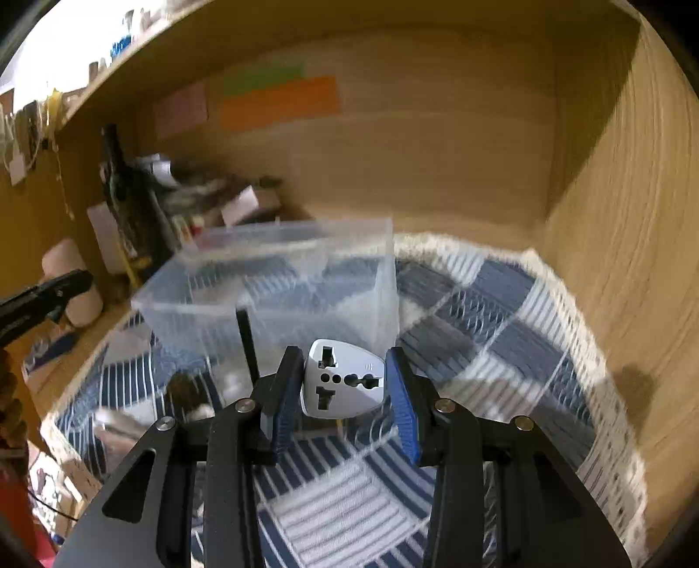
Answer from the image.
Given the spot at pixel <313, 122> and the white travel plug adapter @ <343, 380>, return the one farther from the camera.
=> spot at pixel <313, 122>
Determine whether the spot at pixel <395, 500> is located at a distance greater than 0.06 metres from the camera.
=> Yep.
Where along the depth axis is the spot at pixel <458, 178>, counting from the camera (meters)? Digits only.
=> 0.335
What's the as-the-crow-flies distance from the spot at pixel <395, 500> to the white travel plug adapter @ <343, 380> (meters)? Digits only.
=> 0.106
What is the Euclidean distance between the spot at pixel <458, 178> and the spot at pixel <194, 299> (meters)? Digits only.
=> 0.403
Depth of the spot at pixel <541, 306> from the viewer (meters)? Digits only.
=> 0.248
